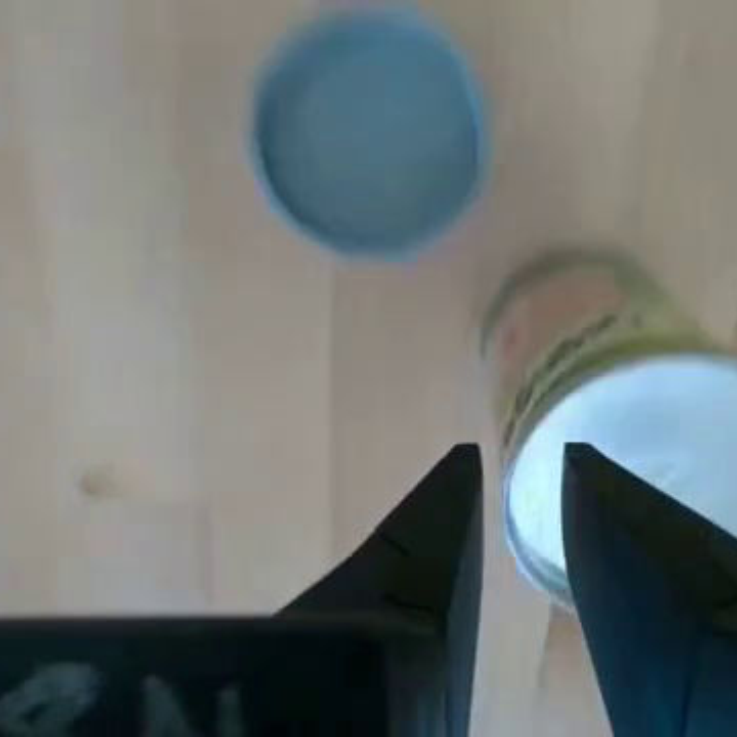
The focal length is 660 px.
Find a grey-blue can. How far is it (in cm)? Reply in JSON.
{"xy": [369, 134], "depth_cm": 18.3}
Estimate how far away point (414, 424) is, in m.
0.244
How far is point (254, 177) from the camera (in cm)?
21.1
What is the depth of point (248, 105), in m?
0.203
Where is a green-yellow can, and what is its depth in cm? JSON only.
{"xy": [656, 443], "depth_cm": 14.5}
